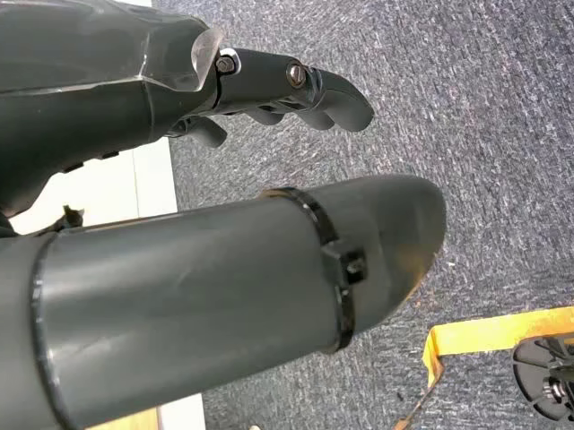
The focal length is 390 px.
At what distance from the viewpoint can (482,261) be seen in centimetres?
58.8

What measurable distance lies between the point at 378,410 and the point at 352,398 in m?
0.056

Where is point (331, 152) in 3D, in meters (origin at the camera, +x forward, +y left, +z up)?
(0.800, -0.091, 0.128)

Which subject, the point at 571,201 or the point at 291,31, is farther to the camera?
the point at 291,31

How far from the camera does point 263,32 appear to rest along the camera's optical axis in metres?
0.965

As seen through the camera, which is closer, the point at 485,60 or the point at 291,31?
the point at 485,60

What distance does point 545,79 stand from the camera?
1.789ft

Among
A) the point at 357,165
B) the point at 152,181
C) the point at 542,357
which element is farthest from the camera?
the point at 152,181

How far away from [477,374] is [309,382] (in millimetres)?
347

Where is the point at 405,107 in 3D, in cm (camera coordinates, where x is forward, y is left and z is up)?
(68.9, -20.9, 19.0)

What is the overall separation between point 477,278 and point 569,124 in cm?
24.2

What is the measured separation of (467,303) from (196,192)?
31.03 inches

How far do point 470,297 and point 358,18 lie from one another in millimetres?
562

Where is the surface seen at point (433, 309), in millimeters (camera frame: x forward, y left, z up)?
(637, -239, -155)

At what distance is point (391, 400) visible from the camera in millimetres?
681

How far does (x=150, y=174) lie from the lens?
1.224 meters

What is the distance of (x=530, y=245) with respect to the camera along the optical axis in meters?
0.545

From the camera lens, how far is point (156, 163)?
1244 mm

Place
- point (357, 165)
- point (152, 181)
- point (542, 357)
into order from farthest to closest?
point (152, 181) > point (357, 165) > point (542, 357)

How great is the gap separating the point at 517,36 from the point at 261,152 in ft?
1.829

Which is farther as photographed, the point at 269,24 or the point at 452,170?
the point at 269,24

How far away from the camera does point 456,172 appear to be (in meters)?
0.624

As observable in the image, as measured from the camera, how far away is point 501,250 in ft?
1.873
